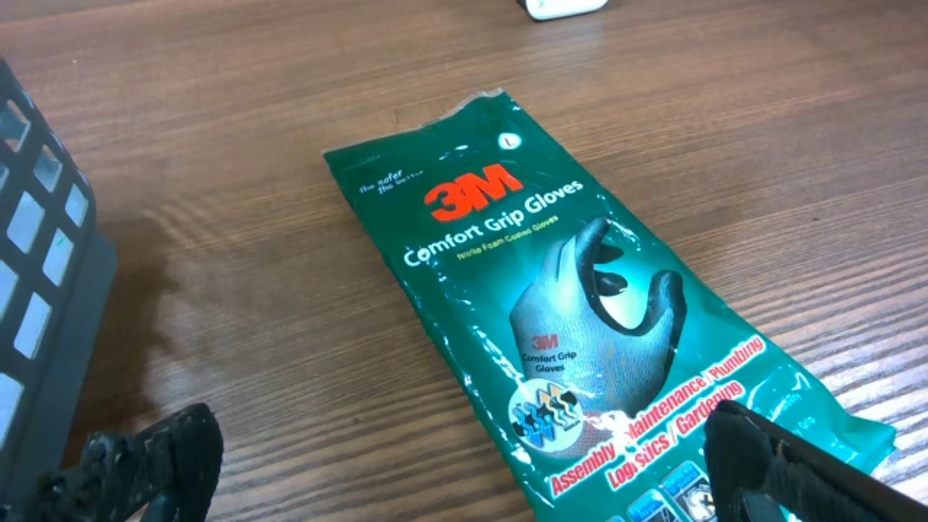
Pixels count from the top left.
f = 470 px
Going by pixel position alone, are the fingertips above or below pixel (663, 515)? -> above
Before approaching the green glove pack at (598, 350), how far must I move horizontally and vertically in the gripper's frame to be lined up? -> 61 millimeters to the right, then 59 millimeters down
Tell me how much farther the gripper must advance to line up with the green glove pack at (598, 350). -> around 105 millimeters
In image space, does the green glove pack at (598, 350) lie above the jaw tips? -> yes
